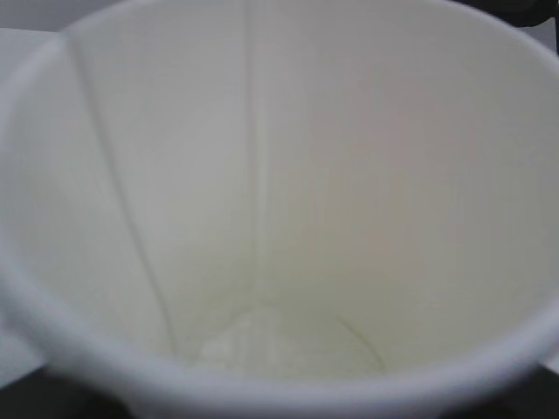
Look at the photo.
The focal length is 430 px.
What depth would a depth sensor at the camera report for the spot at pixel x=7, y=370? A rough figure will do.
The depth is 190 millimetres.

